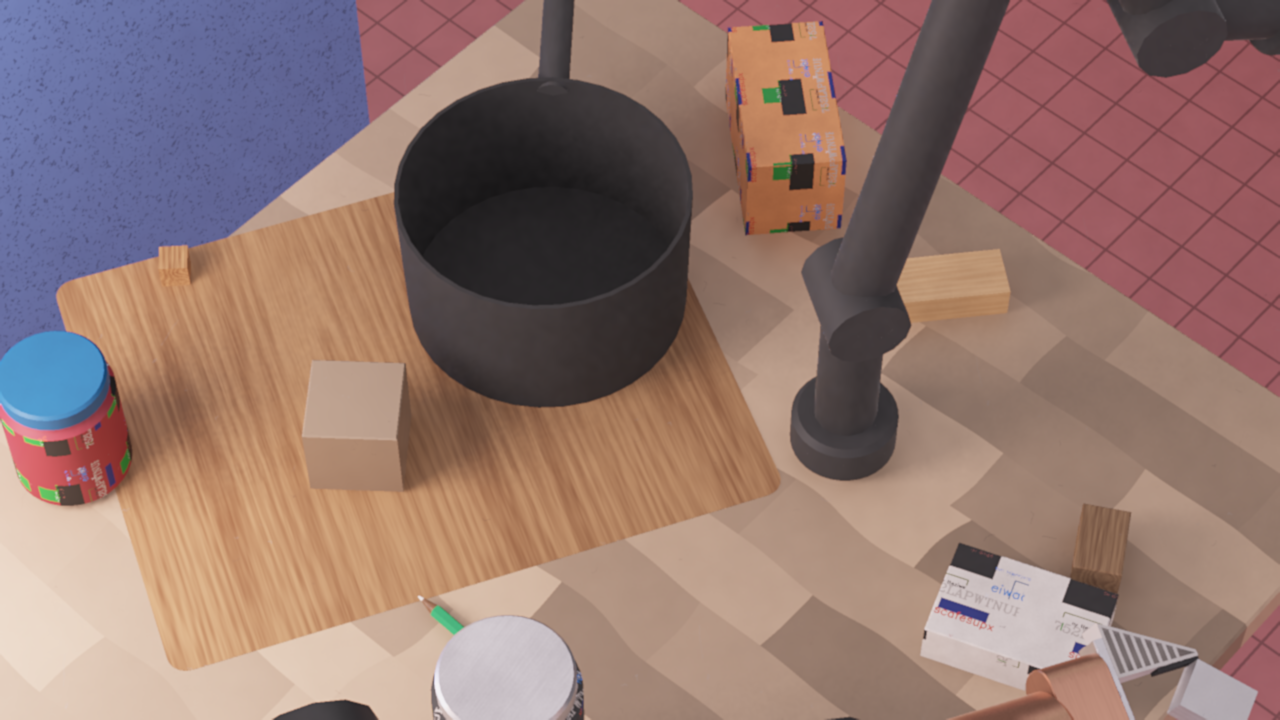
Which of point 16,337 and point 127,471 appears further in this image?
point 16,337

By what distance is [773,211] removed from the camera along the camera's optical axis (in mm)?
2092

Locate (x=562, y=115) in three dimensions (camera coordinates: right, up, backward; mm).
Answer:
(-54, 170, -2072)

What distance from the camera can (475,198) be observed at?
2.118 m

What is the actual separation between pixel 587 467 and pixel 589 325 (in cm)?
10.3

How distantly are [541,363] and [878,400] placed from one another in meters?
0.226

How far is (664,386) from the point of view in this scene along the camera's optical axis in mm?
2034

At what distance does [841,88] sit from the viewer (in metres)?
3.197

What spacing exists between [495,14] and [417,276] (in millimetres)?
1325

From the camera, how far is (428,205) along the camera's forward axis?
2074 mm

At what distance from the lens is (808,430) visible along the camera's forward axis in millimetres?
1970

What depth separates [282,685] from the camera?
1.896 metres

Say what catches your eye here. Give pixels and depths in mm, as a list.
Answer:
- box (1010, 617): 1886 mm
- block (357, 425): 1939 mm

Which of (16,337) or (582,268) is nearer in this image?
(582,268)

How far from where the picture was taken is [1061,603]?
1.892 metres

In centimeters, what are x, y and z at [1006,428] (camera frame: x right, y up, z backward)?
(24.8, -4.6, -201.3)

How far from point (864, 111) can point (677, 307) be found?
1191mm

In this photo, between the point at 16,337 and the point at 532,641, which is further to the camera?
the point at 16,337
